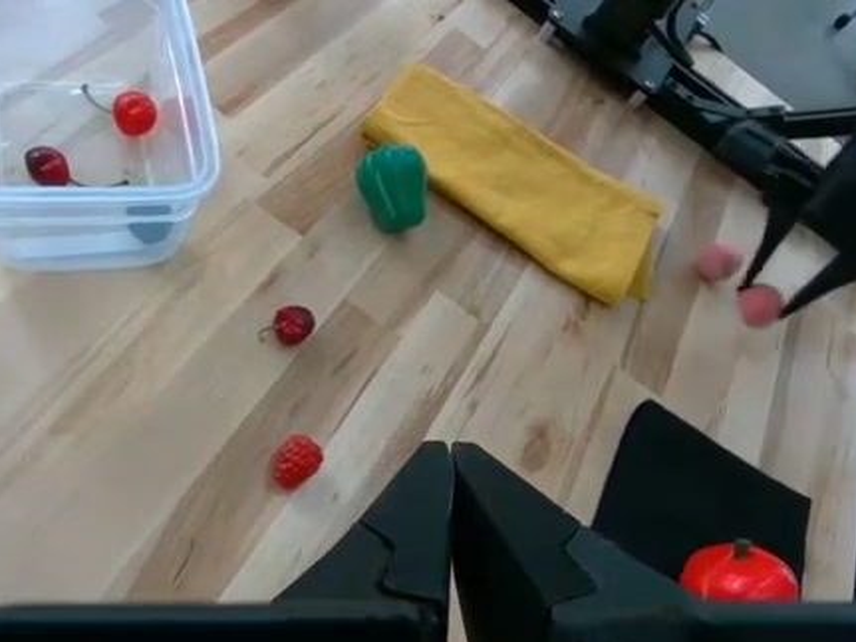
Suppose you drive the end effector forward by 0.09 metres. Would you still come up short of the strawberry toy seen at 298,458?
yes
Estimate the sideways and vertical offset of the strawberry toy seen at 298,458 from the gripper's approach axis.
left by 0.063 metres, down by 0.101 metres
